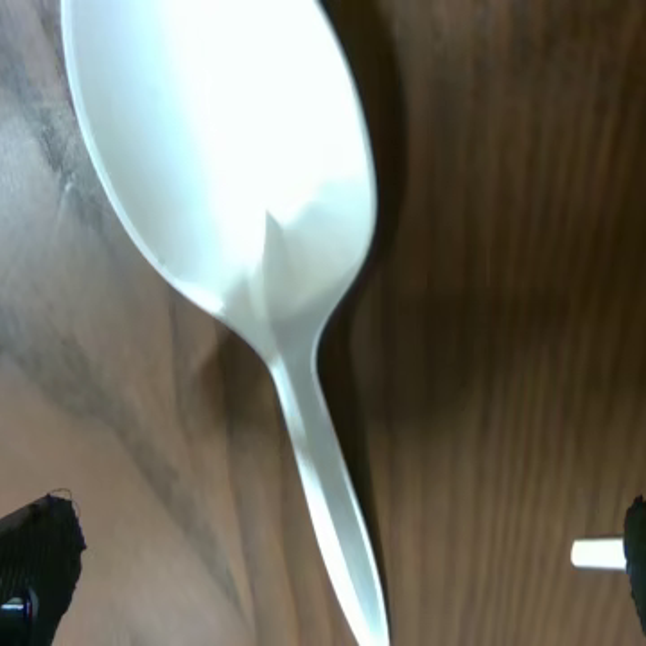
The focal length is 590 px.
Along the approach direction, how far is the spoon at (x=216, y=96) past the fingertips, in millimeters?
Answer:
17
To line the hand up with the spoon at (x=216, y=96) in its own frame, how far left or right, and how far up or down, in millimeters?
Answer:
left by 17, then up by 65
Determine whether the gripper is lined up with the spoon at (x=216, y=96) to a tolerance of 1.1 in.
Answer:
no
